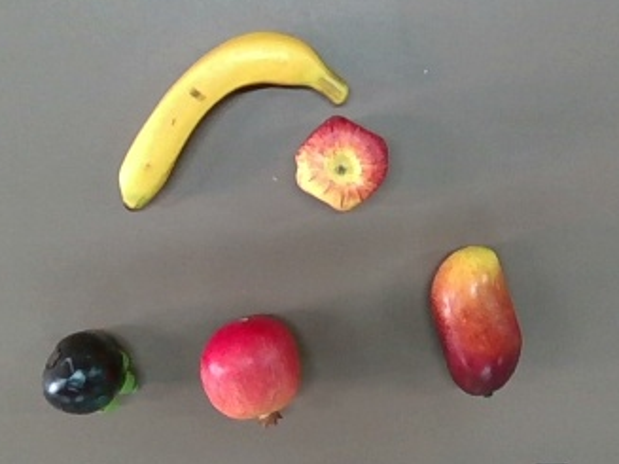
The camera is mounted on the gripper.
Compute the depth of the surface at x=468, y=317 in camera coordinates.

22.1in

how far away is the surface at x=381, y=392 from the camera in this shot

24.8in

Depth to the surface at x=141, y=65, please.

22.5in

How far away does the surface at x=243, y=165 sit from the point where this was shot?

23.1in

